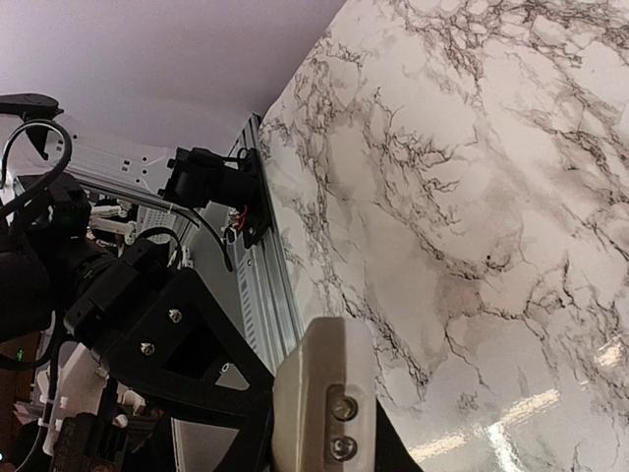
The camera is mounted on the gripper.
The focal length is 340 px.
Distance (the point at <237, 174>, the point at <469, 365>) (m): 0.427
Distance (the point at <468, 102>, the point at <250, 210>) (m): 0.364
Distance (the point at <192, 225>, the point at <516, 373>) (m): 0.808
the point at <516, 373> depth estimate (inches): 6.7
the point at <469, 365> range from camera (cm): 19.9
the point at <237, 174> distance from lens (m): 0.518
